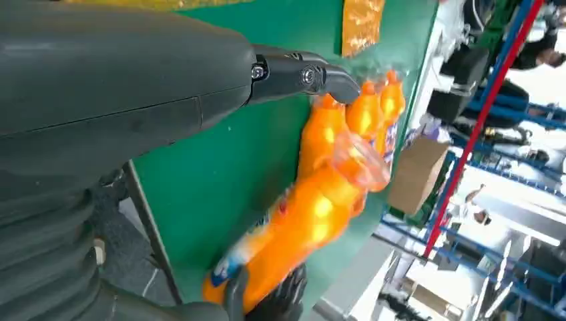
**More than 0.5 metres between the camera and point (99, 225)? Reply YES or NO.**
YES

